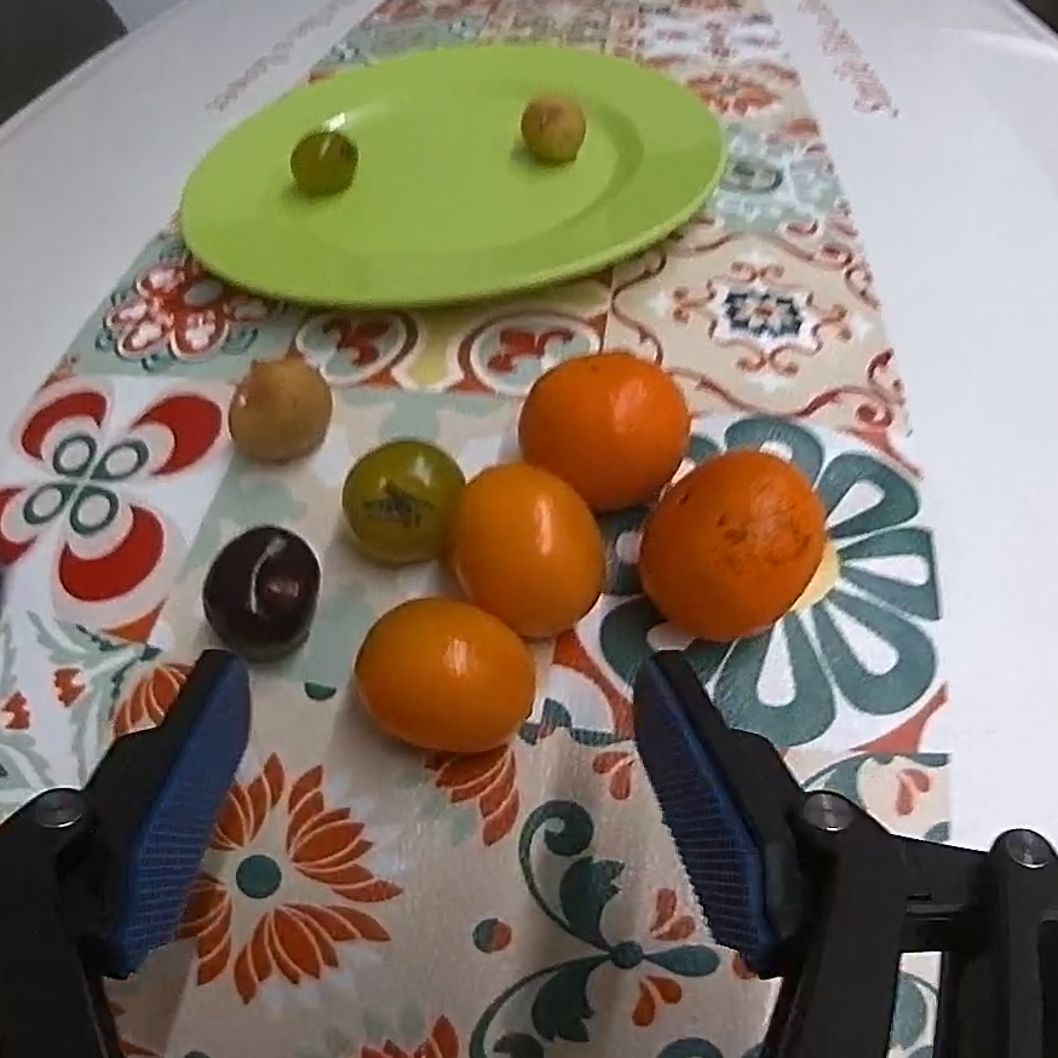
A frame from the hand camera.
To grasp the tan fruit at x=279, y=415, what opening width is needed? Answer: 2.8 cm
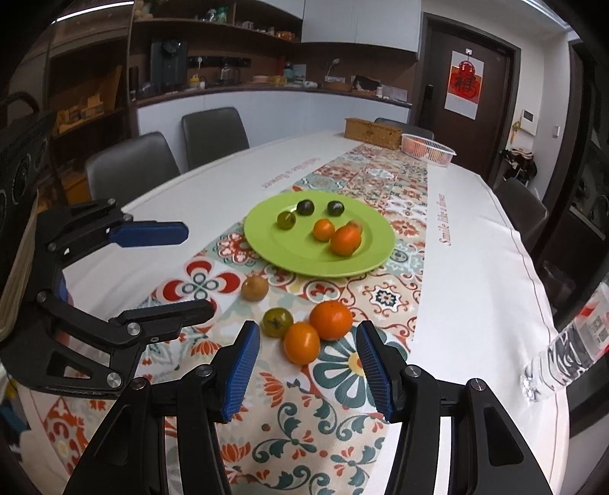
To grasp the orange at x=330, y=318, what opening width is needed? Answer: 3.4 cm
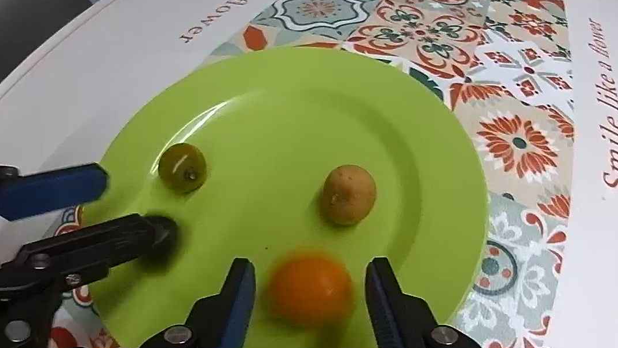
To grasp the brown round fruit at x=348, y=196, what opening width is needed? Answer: 2.5 cm
